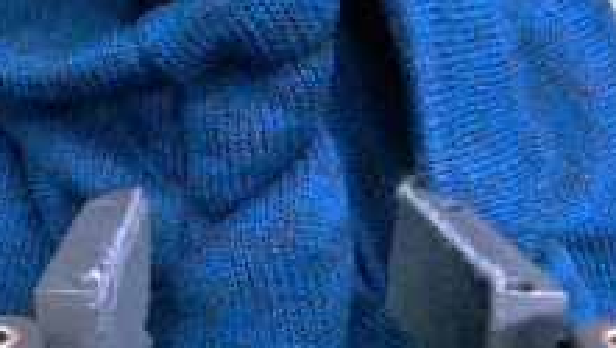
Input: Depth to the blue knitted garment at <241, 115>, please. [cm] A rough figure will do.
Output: 11 centimetres
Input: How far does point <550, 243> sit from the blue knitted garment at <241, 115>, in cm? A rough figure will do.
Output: 7 centimetres
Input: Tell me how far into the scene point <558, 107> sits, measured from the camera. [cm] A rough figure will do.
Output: 15 centimetres
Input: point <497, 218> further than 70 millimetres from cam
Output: yes
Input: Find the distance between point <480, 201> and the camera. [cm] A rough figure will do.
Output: 12 centimetres
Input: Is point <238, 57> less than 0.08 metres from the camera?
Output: no
